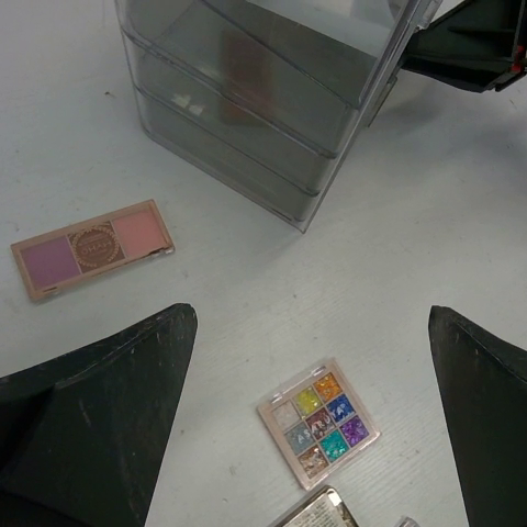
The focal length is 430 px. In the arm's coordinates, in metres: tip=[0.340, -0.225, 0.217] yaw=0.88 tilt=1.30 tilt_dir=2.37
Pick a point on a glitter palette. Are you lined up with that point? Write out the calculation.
Glitter palette: pixel (317, 422)
Spot straight below the gripper: (250, 388)
Offset right in the picture ≈ 0.052 m
Offset up in the picture ≈ -0.023 m
Picture right, in the arm's axes = (cos(yaw), sin(yaw)) = (cos(0.88), sin(0.88)) = (0.637, 0.771)
Picture up, in the arm's axes = (-sin(yaw), cos(yaw)) = (-0.771, 0.637)
Move = offset right × picture right + offset up × picture up = 0.052 × (0.637, 0.771) + (-0.023) × (-0.771, 0.637) = (0.051, 0.025) m
Target = tip + move = (0.340, -0.225) + (0.051, 0.025) = (0.391, -0.200) m
Distance to move = √(0.051² + 0.025²) = 0.057 m
Lined up (within 0.02 m)? 0.057 ≥ 0.02, so no
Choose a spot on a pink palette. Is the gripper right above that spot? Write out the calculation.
Pink palette: pixel (62, 258)
Spot straight below the gripper: (250, 388)
Offset right in the picture ≈ -0.147 m
Offset up in the picture ≈ 0.087 m
Picture right, in the arm's axes = (cos(yaw), sin(yaw)) = (cos(0.88), sin(0.88)) = (0.637, 0.771)
Picture up, in the arm's axes = (-sin(yaw), cos(yaw)) = (-0.771, 0.637)
Move = offset right × picture right + offset up × picture up = -0.147 × (0.637, 0.771) + 0.087 × (-0.771, 0.637) = (-0.161, -0.058) m
Target = tip + move = (0.340, -0.225) + (-0.161, -0.058) = (0.179, -0.283) m
Distance to move = √((-0.161)² + (-0.058)²) = 0.171 m
Lined up (within 0.02 m)? 0.171 ≥ 0.02, so no
